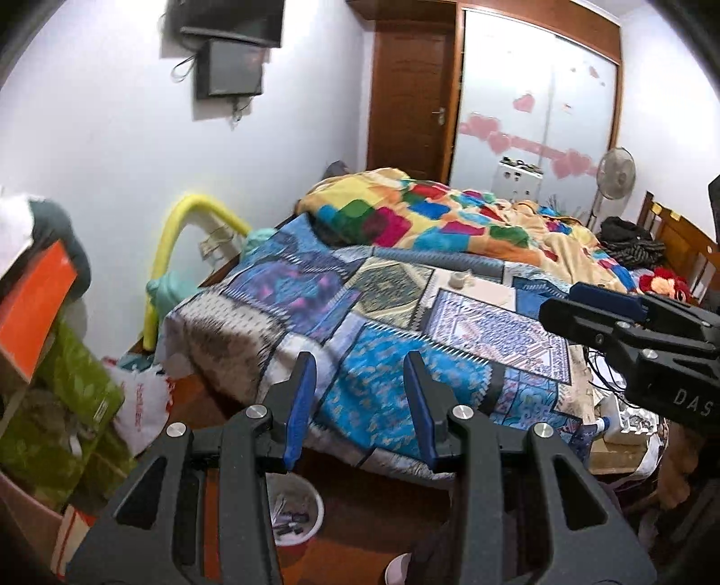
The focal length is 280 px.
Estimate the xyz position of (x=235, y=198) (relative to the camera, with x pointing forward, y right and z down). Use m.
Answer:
(1.307, -0.669, -0.489)

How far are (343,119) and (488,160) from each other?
1.390m

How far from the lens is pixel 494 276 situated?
71.6cm

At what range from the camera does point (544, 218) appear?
4.017 feet

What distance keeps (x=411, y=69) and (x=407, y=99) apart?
1.216 ft

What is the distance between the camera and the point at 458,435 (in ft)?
0.222

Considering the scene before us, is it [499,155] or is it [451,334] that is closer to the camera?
[451,334]

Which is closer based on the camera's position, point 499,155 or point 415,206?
point 415,206

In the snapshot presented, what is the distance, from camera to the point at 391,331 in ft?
1.665

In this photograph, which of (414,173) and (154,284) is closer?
(154,284)

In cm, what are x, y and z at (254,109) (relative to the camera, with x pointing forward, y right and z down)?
(118.5, -58.1, -98.4)

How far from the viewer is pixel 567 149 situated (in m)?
1.627

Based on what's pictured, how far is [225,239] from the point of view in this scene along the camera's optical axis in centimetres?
130.9

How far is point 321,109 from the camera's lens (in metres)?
1.855

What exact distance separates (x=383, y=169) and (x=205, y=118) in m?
0.921

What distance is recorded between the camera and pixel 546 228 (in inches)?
43.08

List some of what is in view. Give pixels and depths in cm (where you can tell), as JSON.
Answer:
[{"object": "white-and-red waste bin", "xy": [295, 509], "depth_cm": 54.4}, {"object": "patchwork bedspread", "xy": [383, 324], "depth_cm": 52.3}, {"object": "orange box", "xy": [34, 306]}, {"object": "white plastic bag", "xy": [144, 410], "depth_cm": 61.5}, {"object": "small white paper cup", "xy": [458, 279], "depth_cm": 62.2}, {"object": "colourful quilt", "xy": [450, 216], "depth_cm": 94.1}]

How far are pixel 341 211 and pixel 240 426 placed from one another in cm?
88.0
